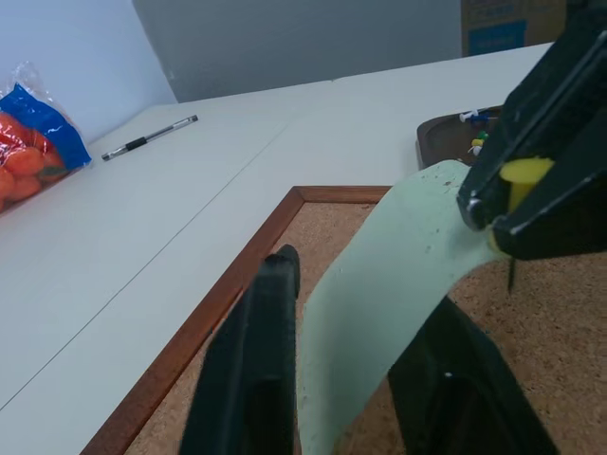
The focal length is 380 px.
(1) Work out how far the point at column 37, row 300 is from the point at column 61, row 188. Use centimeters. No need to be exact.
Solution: 27 cm.
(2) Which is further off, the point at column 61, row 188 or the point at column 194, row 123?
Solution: The point at column 194, row 123.
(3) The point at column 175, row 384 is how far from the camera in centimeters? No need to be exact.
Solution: 17 cm.
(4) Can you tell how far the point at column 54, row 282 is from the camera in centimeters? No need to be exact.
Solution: 30 cm.
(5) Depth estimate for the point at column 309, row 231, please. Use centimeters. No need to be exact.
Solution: 24 cm.
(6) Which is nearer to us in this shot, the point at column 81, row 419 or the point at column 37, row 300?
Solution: The point at column 81, row 419.
